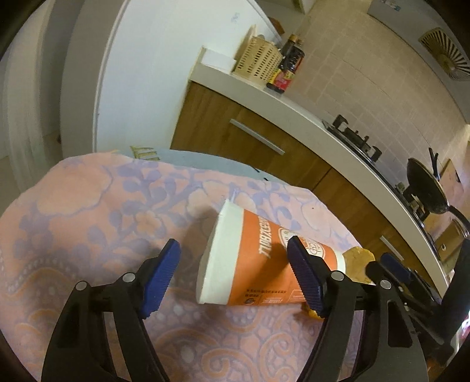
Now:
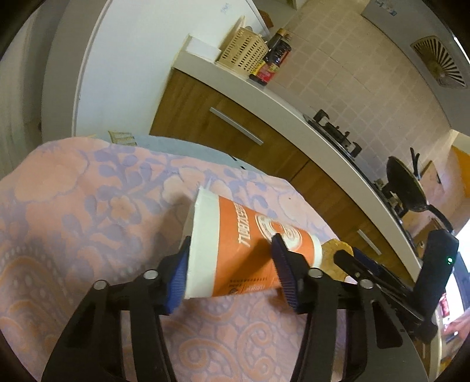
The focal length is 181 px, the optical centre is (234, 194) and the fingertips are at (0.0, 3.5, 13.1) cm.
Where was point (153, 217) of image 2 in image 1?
[178, 230]
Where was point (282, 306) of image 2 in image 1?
[304, 317]
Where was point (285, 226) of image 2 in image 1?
[308, 240]
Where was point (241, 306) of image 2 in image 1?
[265, 318]
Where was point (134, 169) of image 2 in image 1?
[158, 184]
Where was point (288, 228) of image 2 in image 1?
[311, 241]
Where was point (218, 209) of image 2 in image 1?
[242, 221]
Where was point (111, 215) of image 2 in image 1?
[136, 230]
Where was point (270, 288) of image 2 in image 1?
[293, 301]
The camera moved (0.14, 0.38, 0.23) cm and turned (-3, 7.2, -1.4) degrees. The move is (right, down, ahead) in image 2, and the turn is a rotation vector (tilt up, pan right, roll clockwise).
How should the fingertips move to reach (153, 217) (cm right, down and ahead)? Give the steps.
Same point in image 1: (178, 230)
Lens distortion: small
Corrected for the turn = (178, 230) rotated by (3, -7.2, 1.4) degrees = (152, 220)
Shift in y = 220 - 217 = 3 px, too small to triangulate
Depth ≈ 14.6 cm
Right of the camera ≈ -7.1 cm
Down from the camera ≈ 2.0 cm
Offset = (right, down, depth) - fingertips = (-7.1, 2.0, 14.6) - (0.0, 3.5, 13.1) = (-7.1, -1.5, 1.5) cm
Is that point where the fingertips would close? no
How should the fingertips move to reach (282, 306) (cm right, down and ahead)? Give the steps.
Same point in image 1: (304, 317)
Lens distortion: too large to triangulate
Depth ≈ 15.3 cm
Right of the camera ≈ 4.8 cm
Down from the camera ≈ 11.2 cm
Offset = (right, down, depth) - fingertips = (4.8, 11.2, 15.3) - (0.0, 3.5, 13.1) = (4.8, 7.7, 2.2) cm
Is that point where the fingertips would close? no
